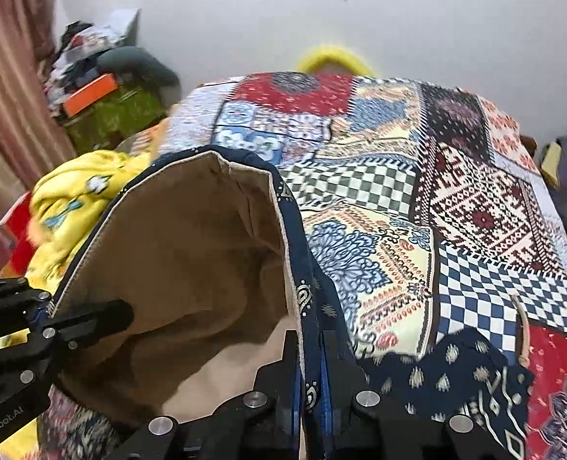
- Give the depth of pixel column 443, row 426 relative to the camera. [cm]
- ~5.8 cm
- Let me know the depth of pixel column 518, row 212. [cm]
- ~34.6 cm
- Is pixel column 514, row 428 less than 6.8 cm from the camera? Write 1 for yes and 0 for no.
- 0
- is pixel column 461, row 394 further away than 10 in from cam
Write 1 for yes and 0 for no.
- 0
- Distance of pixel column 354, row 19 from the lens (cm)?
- ~98.9 cm
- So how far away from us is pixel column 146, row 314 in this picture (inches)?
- ~6.0 in
